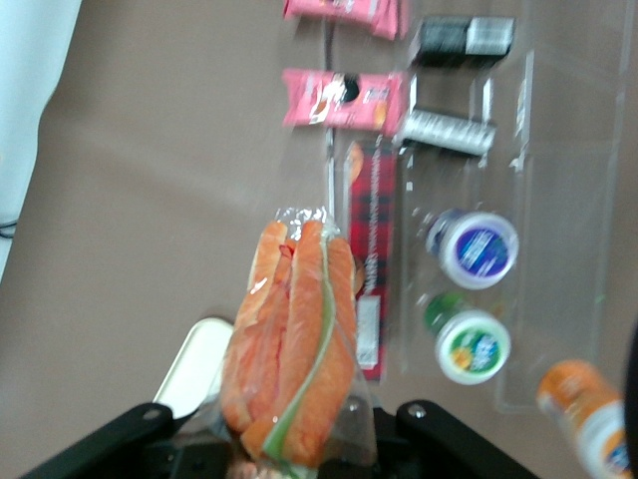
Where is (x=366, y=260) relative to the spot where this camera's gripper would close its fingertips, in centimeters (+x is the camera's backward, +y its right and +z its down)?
(-21.3, 5.1, -3.3)

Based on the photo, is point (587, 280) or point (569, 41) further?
point (587, 280)

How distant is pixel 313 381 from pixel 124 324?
1.601ft

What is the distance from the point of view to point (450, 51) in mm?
306

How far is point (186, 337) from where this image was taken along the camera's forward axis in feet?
1.668

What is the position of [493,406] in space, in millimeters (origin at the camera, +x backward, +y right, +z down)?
(-502, 224, 219)

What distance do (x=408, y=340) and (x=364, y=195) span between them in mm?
222

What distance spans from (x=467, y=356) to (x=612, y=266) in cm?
28.3

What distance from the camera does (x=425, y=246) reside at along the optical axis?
460 millimetres

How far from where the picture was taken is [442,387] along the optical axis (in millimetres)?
502

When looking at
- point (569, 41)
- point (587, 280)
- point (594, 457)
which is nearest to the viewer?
point (594, 457)

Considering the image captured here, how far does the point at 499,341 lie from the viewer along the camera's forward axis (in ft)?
1.029

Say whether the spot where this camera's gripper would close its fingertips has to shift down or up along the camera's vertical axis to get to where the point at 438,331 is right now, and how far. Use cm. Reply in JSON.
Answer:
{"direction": "down", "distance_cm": 3.1}

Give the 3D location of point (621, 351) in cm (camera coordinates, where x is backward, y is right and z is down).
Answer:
(-47.9, 37.6, 14.1)

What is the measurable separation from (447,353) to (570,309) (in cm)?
25.9

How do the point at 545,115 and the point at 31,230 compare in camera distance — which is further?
the point at 31,230

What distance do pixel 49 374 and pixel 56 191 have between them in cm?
26.1

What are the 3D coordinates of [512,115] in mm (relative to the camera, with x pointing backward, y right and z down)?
(-441, 219, -144)

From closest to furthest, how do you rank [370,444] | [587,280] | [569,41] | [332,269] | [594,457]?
[370,444] < [332,269] < [594,457] < [569,41] < [587,280]

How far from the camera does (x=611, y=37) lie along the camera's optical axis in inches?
16.64

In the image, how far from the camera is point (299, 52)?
1.467 feet

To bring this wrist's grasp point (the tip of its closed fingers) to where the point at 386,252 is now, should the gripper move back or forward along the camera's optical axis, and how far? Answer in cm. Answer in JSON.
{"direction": "forward", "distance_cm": 21.1}

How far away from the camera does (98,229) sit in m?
0.498

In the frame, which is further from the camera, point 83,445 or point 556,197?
point 556,197

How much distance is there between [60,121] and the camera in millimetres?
478

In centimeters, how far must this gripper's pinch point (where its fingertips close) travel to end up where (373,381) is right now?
25.8

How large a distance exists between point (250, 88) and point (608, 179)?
0.436 m
